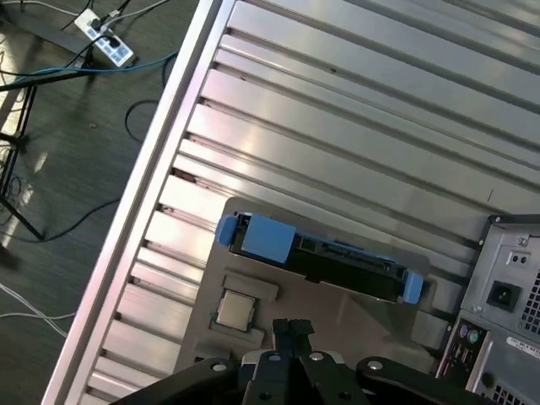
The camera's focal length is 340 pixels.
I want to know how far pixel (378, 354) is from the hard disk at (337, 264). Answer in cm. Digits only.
19.8
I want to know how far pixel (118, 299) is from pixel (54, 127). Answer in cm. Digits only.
111.0
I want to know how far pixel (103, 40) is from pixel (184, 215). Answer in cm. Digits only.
113.5
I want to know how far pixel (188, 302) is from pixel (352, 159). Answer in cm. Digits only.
22.6
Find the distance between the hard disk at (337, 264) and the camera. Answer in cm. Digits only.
19.1
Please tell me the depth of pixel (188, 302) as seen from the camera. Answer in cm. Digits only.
34.4
